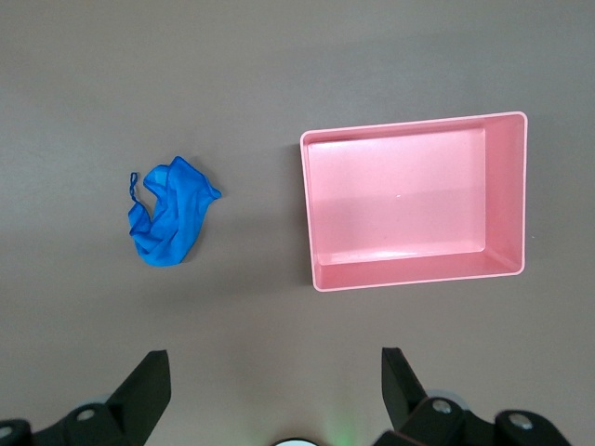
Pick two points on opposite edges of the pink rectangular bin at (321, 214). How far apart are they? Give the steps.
Real size ≈ 33.8 cm
Opposite edges: (307, 212), (525, 192)
Size in pixels = √((525 − 307)² + (212 − 192)²) = 219 px
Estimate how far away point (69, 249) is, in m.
0.651
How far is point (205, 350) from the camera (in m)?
0.686
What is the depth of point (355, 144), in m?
0.606
